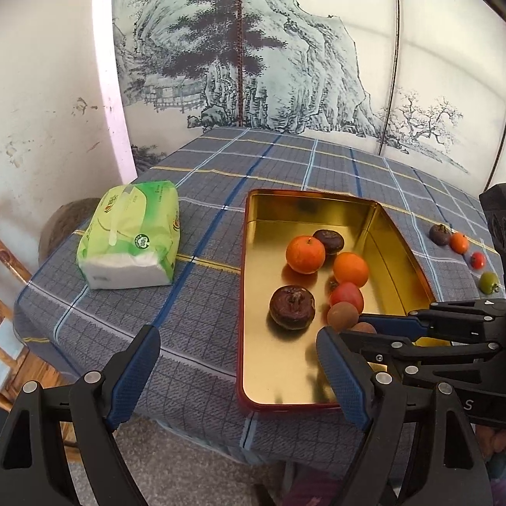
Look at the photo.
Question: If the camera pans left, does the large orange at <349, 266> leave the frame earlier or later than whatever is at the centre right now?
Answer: earlier

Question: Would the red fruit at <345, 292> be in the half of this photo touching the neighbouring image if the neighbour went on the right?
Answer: yes

